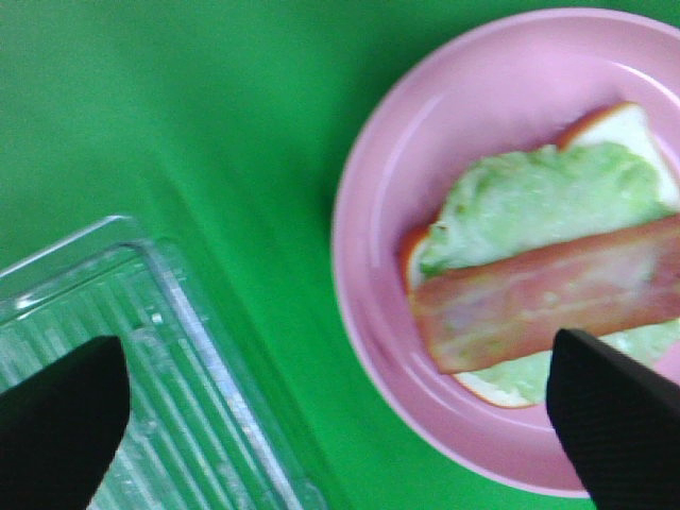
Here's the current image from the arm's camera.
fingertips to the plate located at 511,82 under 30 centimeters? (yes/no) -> Yes
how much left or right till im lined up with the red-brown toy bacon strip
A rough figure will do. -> About 7 centimeters right.
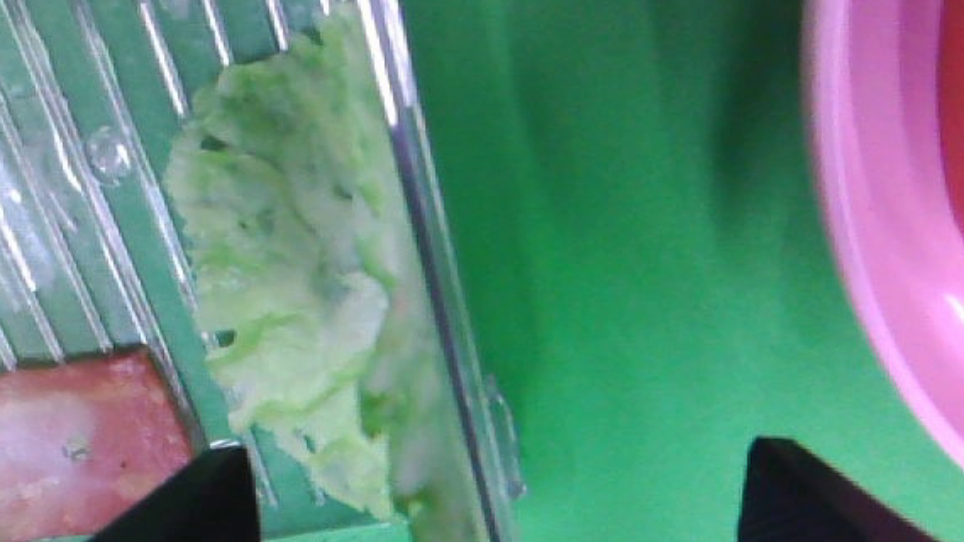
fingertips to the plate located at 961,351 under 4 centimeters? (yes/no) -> No
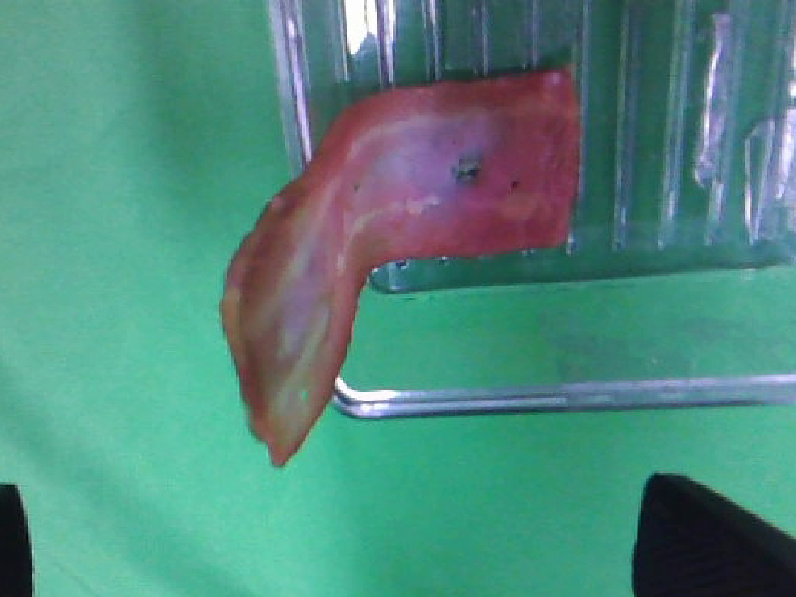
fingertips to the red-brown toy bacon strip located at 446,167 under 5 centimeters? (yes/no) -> No
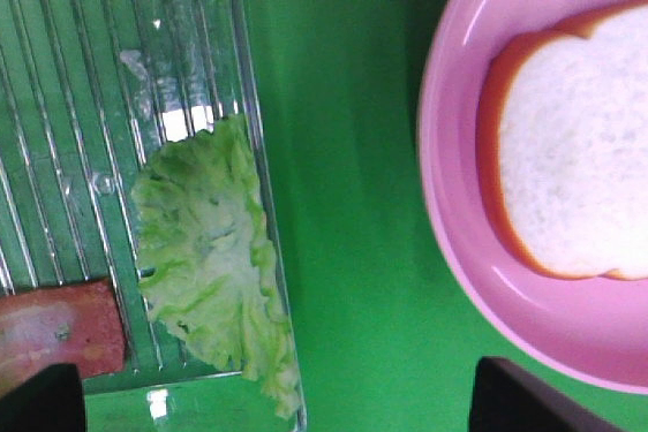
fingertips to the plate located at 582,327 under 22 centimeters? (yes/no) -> Yes
